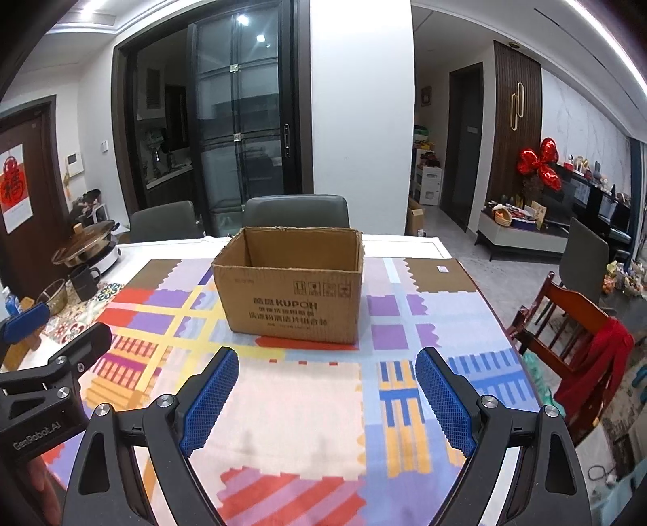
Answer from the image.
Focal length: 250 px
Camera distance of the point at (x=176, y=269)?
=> 0.65 m
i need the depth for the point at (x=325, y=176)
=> 1.42 m
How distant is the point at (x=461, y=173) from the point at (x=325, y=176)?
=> 2.33 m
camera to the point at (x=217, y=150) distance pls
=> 1.42 m
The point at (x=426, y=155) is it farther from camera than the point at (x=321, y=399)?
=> Yes
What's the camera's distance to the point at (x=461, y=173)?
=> 2.73 m
